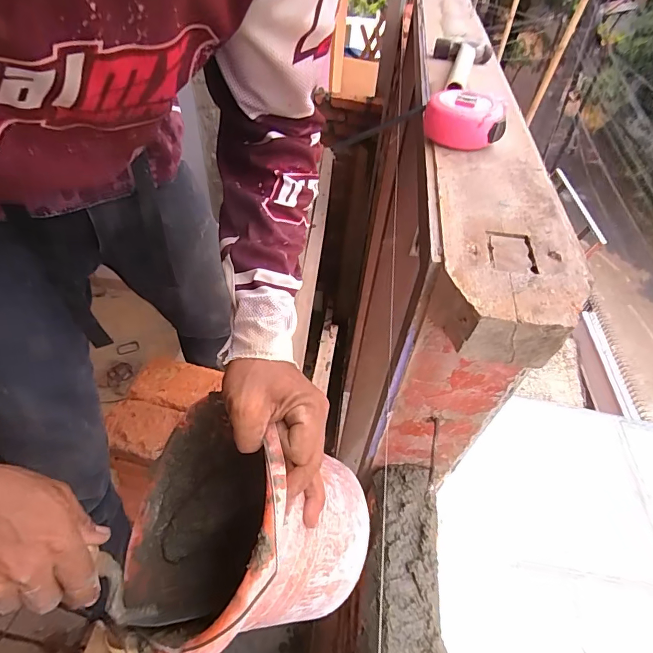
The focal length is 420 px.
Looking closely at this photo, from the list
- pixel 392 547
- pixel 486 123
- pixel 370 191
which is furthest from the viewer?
pixel 370 191

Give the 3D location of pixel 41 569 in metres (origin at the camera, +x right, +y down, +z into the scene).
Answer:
(-0.201, 0.172, 0.294)

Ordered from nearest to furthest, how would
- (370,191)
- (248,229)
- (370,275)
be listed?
(248,229) < (370,275) < (370,191)

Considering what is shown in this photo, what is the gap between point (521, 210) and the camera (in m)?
0.388

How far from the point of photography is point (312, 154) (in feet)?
1.266

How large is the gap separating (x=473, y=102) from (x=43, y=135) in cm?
41.4

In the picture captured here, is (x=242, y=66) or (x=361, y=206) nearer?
(x=242, y=66)

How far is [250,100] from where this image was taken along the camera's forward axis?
341mm

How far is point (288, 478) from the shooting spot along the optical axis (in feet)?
0.993

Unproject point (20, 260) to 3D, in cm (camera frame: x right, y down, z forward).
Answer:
(-33.2, -7.1, 44.9)

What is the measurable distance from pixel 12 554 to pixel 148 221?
0.382 m

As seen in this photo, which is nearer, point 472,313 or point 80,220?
point 472,313

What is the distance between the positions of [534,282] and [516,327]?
5.0cm

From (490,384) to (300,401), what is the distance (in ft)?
0.771

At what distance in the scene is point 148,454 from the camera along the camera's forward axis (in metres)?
0.719

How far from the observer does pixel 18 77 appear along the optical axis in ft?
0.755

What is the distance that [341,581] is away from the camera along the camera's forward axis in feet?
1.227

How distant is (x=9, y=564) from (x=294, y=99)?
401 mm

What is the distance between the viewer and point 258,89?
1.088 ft

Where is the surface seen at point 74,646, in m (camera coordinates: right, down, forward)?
(-1.161, 1.476, 1.915)

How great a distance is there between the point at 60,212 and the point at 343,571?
0.464 meters

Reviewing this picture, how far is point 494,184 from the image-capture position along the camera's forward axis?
1.387ft

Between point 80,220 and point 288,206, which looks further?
point 80,220
